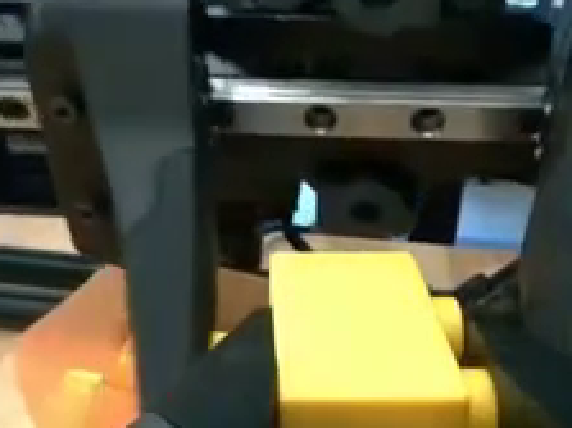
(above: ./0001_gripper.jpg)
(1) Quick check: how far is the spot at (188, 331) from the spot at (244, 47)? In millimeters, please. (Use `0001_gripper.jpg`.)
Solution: 67
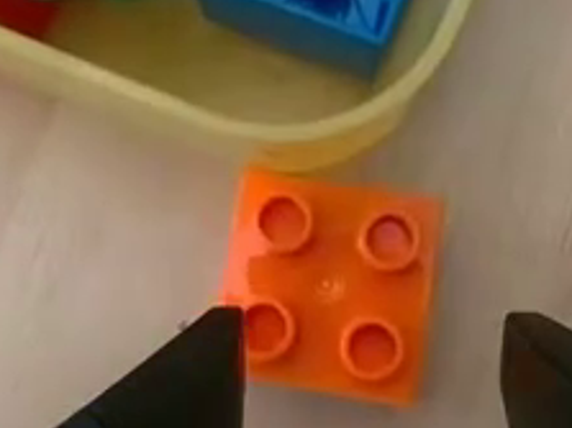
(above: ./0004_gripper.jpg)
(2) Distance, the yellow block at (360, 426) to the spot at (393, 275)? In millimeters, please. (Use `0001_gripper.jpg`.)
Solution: 27
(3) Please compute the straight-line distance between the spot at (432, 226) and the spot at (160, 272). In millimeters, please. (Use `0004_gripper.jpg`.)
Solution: 50
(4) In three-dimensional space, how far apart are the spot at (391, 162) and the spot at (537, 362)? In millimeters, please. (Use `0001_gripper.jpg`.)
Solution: 91
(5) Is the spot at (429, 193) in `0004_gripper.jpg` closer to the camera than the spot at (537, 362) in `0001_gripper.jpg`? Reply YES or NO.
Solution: NO
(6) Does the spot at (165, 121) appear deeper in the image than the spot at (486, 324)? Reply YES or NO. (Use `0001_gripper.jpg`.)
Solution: YES
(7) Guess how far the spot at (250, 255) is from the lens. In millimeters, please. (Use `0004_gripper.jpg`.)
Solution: 121
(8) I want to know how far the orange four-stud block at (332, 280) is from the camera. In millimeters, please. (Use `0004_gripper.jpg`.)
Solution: 121
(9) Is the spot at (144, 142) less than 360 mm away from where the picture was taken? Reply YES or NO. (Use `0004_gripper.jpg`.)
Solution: YES
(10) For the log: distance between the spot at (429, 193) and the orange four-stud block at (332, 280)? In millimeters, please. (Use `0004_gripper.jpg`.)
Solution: 34
